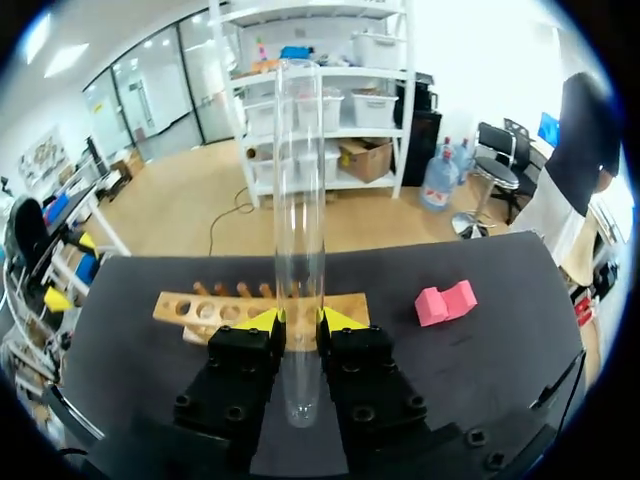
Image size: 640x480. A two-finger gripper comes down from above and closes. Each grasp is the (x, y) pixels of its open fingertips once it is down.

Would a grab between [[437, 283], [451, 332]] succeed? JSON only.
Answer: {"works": true}

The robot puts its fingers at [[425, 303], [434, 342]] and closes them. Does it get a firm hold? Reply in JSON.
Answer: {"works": false, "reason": "finger_hits_object"}

